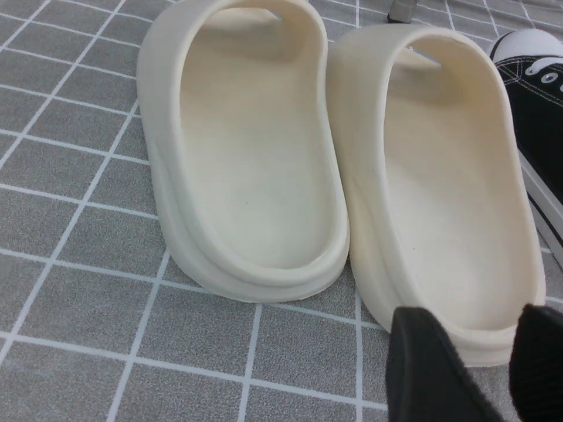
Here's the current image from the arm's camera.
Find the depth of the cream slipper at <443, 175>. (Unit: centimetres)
30.8
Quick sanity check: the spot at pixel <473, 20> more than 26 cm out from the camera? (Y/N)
Y
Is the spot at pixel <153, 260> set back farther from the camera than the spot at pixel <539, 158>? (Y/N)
N
